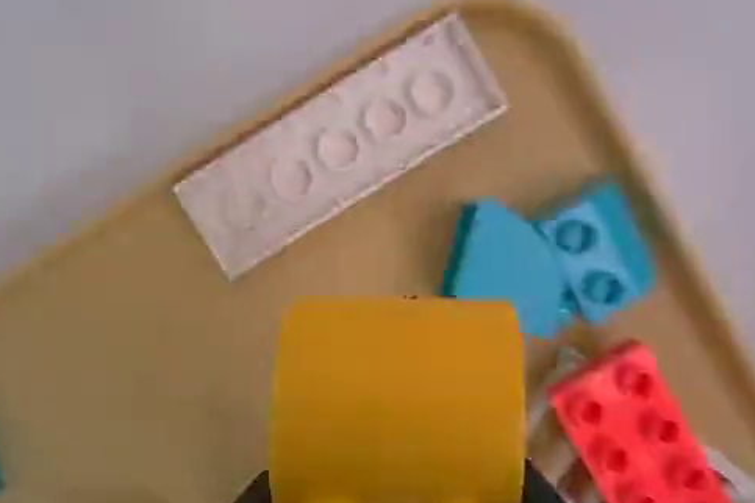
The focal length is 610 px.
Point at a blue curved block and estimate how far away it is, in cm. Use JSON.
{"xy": [605, 258], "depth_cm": 16.6}
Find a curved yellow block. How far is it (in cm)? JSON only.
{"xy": [397, 419], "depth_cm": 7.5}
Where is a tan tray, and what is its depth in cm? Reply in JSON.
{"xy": [119, 363], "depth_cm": 19.5}
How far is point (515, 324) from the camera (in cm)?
8.2
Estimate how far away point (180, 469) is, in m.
0.200
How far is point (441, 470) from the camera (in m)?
0.076
